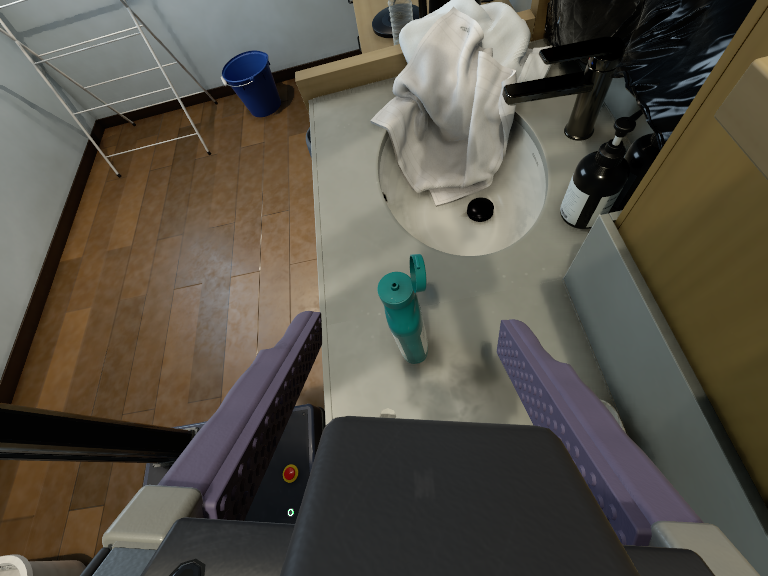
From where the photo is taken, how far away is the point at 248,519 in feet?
3.356

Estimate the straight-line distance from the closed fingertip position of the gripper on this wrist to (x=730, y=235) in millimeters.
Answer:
279

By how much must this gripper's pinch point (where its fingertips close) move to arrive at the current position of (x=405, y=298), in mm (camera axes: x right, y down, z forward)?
(12, -9, 228)

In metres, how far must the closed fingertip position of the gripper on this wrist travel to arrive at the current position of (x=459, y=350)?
0.409

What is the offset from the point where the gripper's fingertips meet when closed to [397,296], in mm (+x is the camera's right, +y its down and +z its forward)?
(3, -11, 231)

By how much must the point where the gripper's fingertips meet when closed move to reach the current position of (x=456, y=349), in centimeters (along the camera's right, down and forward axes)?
(10.0, 7.4, 39.0)

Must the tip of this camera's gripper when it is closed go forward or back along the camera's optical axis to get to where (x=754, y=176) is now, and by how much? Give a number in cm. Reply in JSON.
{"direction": "forward", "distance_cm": 7.9}

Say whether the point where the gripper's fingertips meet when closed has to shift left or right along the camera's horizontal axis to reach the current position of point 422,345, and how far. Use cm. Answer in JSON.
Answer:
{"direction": "right", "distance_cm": 4.1}

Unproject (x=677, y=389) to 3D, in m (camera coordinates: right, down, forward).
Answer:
(0.286, 0.099, 0.352)

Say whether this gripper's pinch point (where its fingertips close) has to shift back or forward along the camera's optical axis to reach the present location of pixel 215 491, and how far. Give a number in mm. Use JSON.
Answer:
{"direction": "back", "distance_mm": 93}

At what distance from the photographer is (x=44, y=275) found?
190.8cm

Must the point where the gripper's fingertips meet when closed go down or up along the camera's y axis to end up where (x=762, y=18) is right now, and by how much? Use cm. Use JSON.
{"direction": "up", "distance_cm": 18.5}

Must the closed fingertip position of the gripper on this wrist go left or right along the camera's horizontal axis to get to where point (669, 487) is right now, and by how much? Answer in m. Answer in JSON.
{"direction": "right", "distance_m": 0.049}

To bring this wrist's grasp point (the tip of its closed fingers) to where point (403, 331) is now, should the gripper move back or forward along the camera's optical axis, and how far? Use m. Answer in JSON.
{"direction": "forward", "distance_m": 0.262}

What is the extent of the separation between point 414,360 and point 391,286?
0.178 meters

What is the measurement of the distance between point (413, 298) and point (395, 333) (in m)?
0.055

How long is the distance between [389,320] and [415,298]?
0.137 feet

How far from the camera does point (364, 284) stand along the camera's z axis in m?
0.637

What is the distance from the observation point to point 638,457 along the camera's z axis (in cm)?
8.5

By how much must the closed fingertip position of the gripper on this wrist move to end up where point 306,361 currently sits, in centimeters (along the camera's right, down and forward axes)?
(-4.2, 0.8, -2.6)
